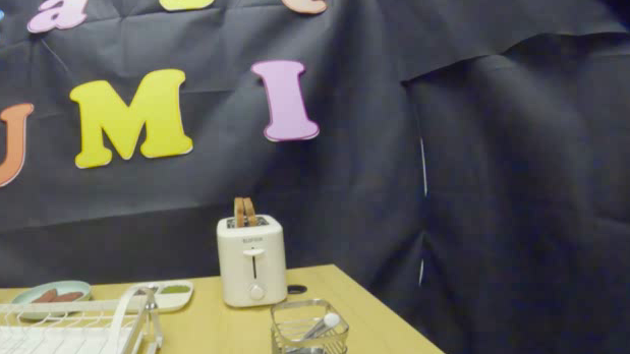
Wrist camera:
| camera-nearest of the spot at pixel (119,253) and the toaster at (250,259) | The toaster at (250,259). |
| the spot at pixel (64,294) depth estimate | 0.531 m. |
| the spot at pixel (400,244)–the spot at pixel (135,184) distance | 0.827 m. |
| est. distance the spot at pixel (105,103) to the spot at pixel (350,121) | 0.736 m. |
| the spot at pixel (400,244) camera range | 1.022 m. |
| the spot at pixel (135,184) observed depth | 0.801 m. |
| further back: the spot at pixel (350,121) or the spot at pixel (105,103) | The spot at pixel (350,121). |
| depth reading for the spot at pixel (131,54) | 0.841 m. |
